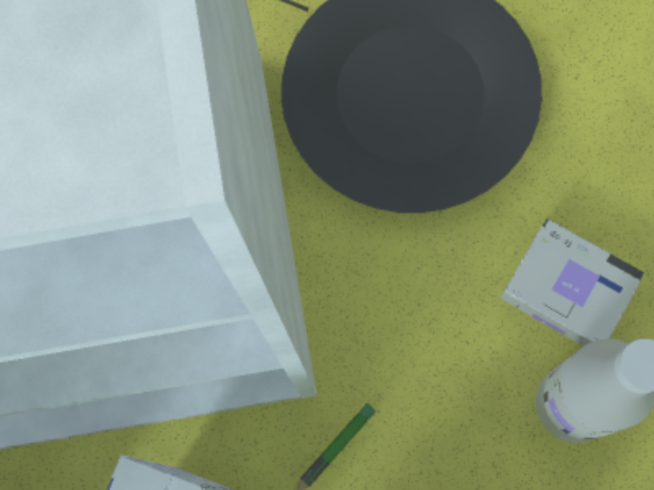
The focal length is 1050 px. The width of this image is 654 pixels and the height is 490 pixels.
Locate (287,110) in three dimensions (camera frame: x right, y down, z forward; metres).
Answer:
(-0.034, -0.115, 0.900)

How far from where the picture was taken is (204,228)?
34.4 cm

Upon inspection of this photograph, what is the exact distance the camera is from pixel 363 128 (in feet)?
2.97

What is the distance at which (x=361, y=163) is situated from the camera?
891mm

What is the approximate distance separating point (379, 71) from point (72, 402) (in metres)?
0.41

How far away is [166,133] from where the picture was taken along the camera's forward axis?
32.5 cm

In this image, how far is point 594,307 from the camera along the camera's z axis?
0.83m

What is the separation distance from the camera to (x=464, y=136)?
898mm

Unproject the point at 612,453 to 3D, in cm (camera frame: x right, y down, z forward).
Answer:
(22.2, 16.2, 83.4)

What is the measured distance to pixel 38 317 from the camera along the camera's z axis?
0.50 m

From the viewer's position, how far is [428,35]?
36.33 inches

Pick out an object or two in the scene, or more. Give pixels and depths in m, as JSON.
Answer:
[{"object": "pencil", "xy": [333, 449], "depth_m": 0.834}, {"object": "plate", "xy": [412, 92], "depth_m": 0.910}, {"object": "box", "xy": [572, 285], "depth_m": 0.839}, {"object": "bottle", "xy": [604, 389], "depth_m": 0.672}]
